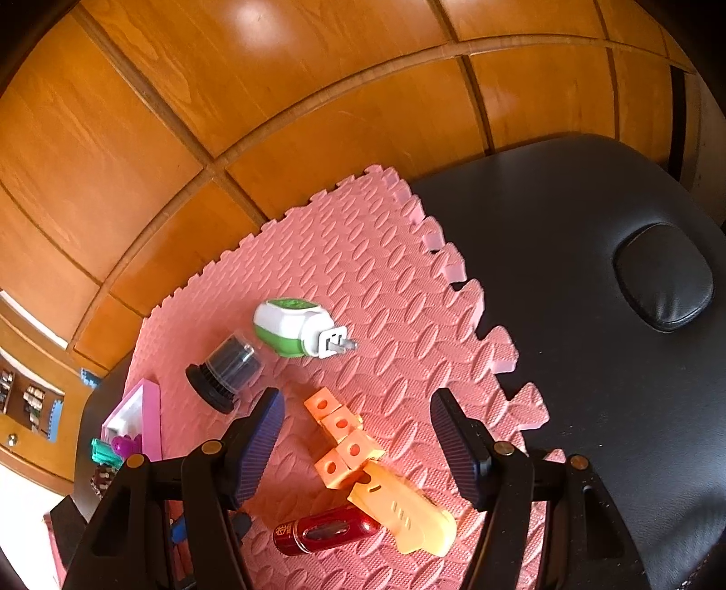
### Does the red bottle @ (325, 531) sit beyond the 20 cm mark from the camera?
nope

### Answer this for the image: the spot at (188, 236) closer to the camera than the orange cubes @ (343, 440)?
nope

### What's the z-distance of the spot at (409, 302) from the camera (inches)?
8.6 in

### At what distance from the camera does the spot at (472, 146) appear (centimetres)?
35.3 cm

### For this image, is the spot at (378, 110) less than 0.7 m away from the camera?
yep

